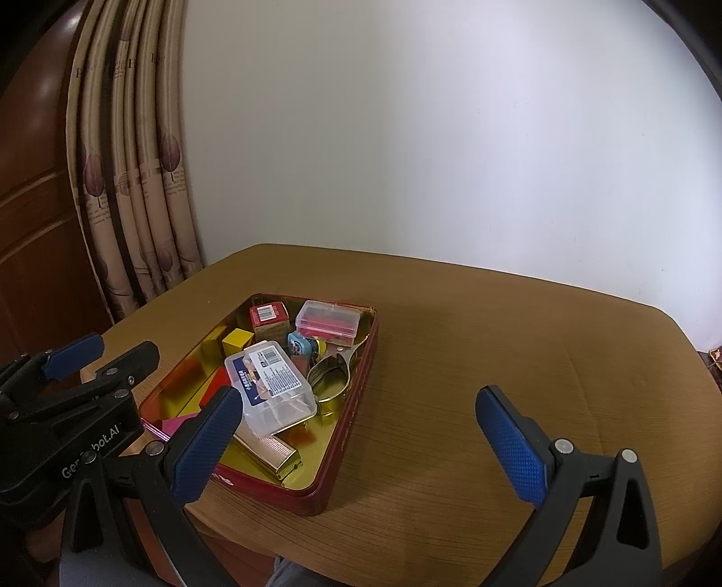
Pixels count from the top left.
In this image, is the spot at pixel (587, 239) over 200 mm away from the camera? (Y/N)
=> Y.
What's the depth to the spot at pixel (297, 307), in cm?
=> Somewhere near 34.6 cm.
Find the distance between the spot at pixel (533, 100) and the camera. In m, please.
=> It's 0.339 m away.
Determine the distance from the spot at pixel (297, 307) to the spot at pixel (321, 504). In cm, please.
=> Best guess: 23.7 cm.
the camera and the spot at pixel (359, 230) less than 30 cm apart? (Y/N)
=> N.
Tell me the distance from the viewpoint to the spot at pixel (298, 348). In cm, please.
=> About 30.6 cm from the camera.
